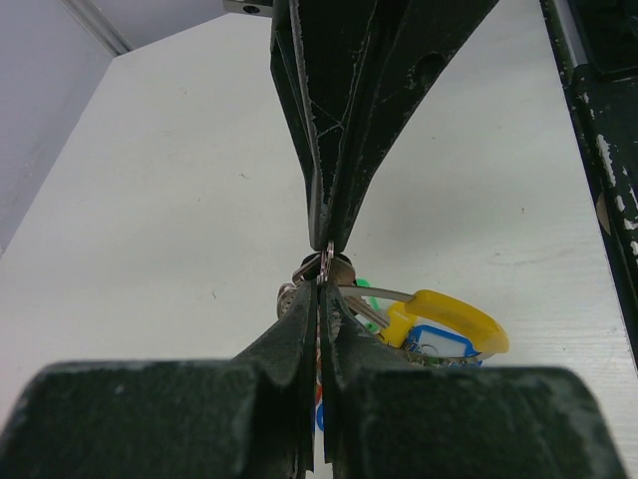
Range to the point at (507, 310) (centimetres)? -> approx. 25.4cm
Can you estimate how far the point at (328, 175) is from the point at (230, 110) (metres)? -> approx. 0.417m
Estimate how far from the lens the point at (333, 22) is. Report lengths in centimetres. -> approx. 8.6cm
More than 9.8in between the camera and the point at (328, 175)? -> no
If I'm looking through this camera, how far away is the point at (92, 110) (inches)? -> approx. 25.9in
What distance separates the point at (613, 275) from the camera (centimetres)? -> approx. 24.1cm
